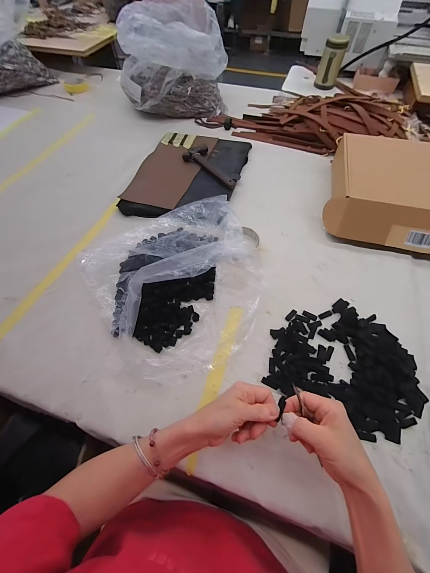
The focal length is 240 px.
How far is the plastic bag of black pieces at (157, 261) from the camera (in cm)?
44.0
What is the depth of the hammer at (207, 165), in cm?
66.2
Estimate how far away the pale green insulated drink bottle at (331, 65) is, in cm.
96.9
